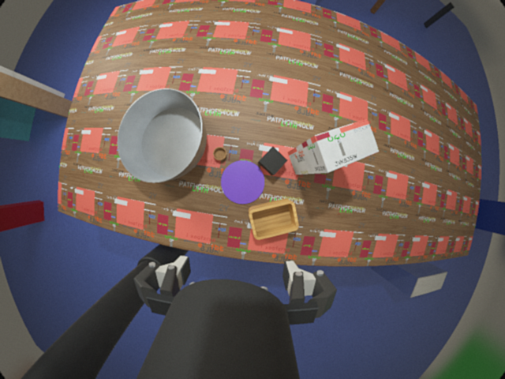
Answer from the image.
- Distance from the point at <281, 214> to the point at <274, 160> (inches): 5
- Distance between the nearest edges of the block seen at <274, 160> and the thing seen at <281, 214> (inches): 2
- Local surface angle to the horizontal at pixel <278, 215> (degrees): 0
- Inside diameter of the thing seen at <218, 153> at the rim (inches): 1
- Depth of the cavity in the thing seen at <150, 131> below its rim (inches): 4
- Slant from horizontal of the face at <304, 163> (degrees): 90
